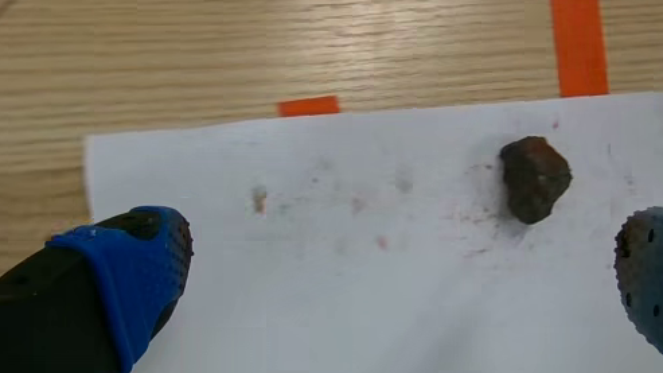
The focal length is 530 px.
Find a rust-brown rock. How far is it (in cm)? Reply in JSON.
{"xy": [538, 178], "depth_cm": 17.1}
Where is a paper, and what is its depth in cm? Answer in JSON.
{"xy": [386, 361], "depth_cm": 17.8}
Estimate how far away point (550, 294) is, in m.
0.19
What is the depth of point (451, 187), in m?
0.18
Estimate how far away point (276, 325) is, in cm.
17.2
